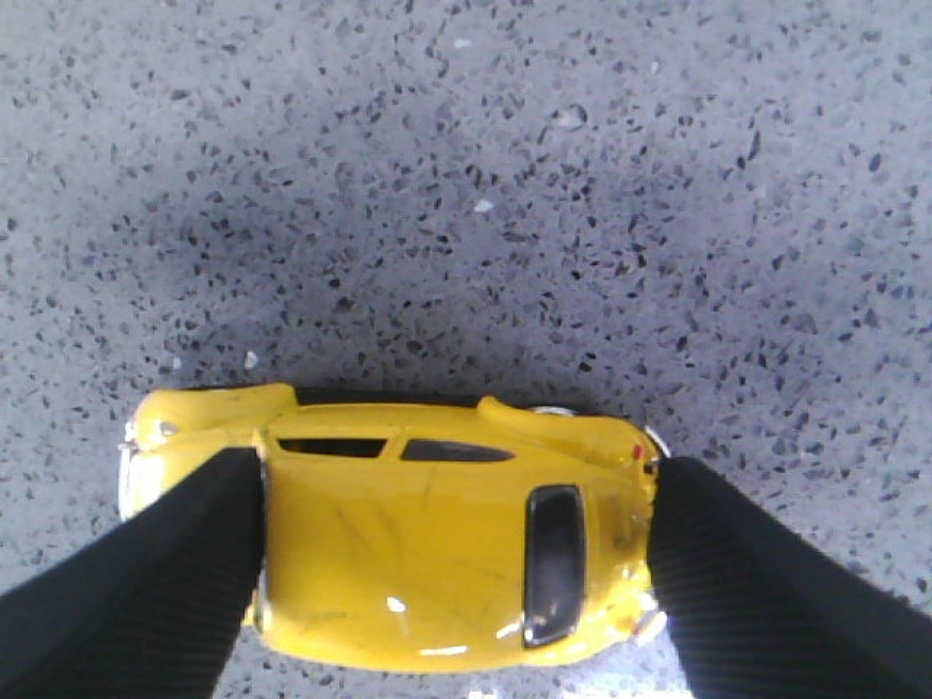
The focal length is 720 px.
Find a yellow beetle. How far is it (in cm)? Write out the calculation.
Pixel: (447, 538)
Edges: (380, 668), (397, 402)
Size in the image = sqrt((397 - 380)^2 + (668 - 402)^2) = 267 px
True size ≈ 4.1 cm
Depth = focal length * true size / size in the image = 720 * 4.1 / 267 = 11.1 cm
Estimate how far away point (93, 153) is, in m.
0.15
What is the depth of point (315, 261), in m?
0.15
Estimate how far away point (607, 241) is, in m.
0.14
